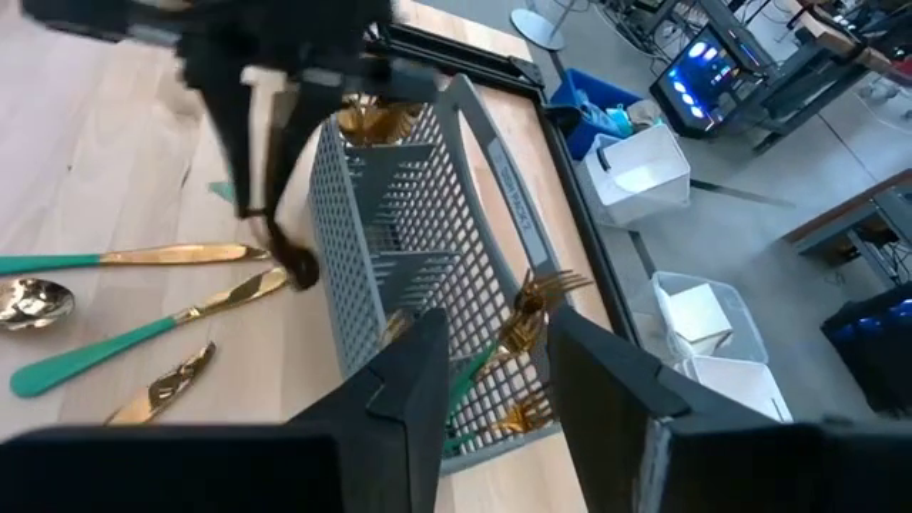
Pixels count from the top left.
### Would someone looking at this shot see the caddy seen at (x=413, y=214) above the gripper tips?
Yes

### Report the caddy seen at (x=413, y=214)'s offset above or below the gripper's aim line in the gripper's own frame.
Down 0.070 m

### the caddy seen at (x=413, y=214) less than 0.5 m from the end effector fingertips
Yes

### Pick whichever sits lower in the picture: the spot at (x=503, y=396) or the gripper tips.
The spot at (x=503, y=396)

